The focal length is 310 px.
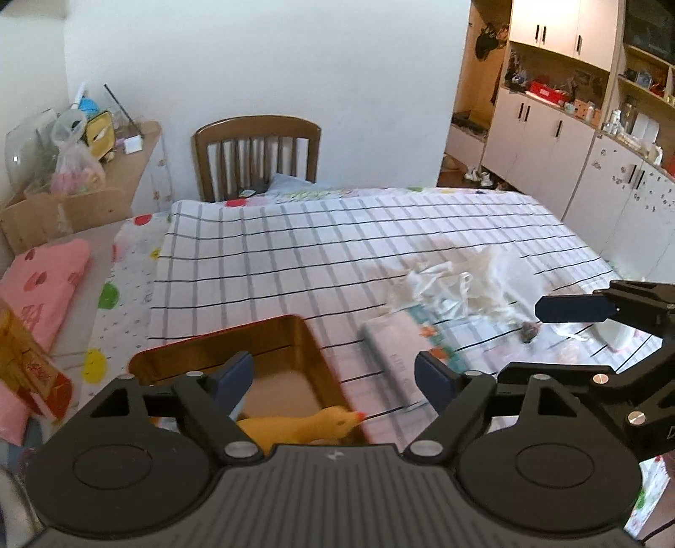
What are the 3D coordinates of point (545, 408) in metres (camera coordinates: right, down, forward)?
(0.065, 0.039, 0.076)

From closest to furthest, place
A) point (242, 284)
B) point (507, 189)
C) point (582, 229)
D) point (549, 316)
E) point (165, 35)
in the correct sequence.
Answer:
point (549, 316), point (242, 284), point (165, 35), point (582, 229), point (507, 189)

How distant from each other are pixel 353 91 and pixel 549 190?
1.80 metres

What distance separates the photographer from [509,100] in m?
2.03

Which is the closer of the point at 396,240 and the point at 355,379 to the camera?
the point at 355,379

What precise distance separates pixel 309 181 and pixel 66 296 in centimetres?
92.1

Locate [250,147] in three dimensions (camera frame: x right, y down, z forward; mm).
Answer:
(-309, -492, 1065)

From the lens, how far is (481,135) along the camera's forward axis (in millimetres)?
2506

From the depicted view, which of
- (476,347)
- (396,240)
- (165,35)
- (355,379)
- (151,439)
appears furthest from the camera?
(165,35)

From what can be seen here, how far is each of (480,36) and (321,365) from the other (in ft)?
11.53

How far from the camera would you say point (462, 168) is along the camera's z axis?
280.8cm

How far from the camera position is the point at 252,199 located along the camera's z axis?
586 mm

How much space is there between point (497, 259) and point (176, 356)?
422 millimetres

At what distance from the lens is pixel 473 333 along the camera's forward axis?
1.267 ft

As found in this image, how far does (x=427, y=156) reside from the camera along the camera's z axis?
1.43 metres

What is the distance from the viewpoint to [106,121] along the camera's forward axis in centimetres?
65.4

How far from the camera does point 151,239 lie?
47.3 cm

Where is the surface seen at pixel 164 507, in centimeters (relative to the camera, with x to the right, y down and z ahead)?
(-2.8, 3.7, 3.6)

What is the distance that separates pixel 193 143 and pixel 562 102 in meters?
2.49

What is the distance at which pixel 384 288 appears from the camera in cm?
43.7

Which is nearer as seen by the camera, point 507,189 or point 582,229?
point 582,229

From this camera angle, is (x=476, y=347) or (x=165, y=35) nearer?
(x=476, y=347)

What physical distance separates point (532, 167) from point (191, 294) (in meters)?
2.60
